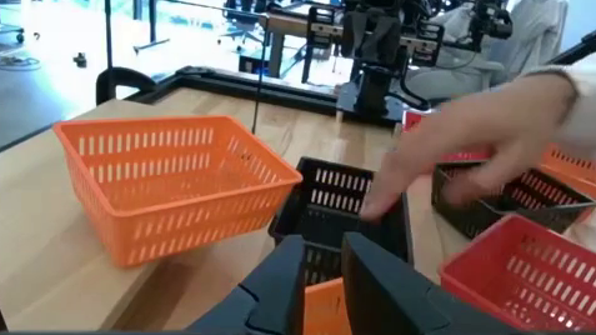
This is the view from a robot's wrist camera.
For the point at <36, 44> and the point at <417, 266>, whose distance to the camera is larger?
point at <36, 44>
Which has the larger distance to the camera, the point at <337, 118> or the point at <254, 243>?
point at <337, 118>
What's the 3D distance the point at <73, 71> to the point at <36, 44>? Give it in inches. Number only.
32.6
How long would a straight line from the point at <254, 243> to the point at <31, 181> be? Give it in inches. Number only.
9.5
